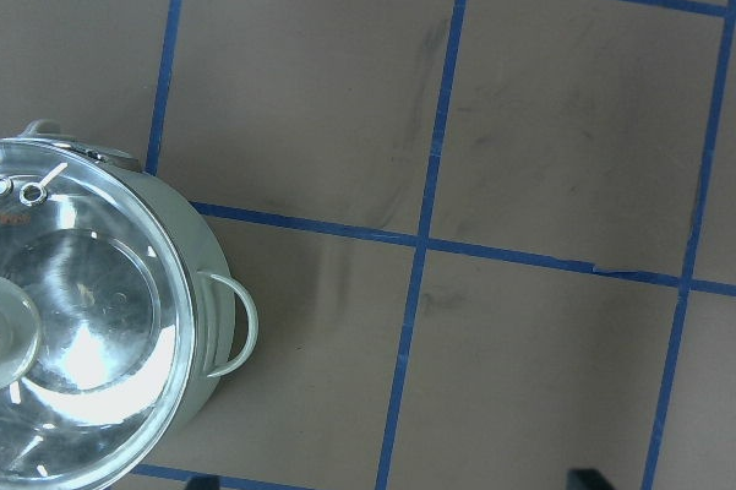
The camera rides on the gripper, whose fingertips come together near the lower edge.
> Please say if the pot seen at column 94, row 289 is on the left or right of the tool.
left
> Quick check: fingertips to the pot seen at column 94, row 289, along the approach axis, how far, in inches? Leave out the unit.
11
